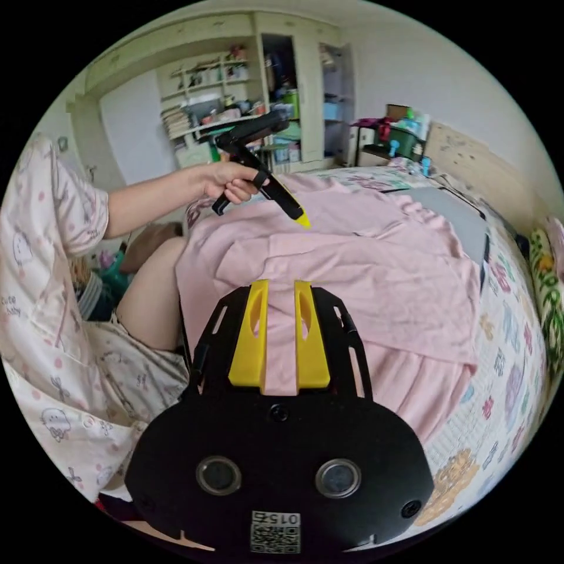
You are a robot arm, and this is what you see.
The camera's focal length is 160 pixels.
Judging by eye, the point at (361, 310) is 245 mm from the camera.
The z-distance from the camera to the point at (284, 349) is 218 mm.
The point at (245, 426) sits 40 mm from the camera.
